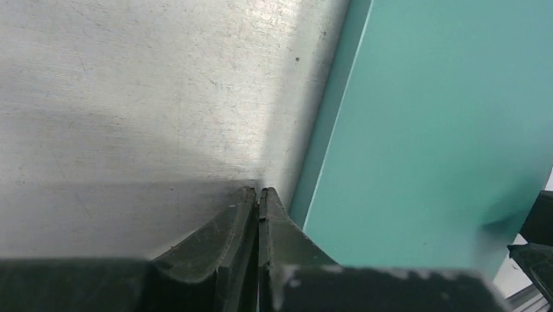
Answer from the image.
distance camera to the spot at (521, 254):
23 centimeters
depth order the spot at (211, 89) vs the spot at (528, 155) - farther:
The spot at (528, 155)
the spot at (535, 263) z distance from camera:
23 centimeters
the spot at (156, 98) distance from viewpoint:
11 centimeters
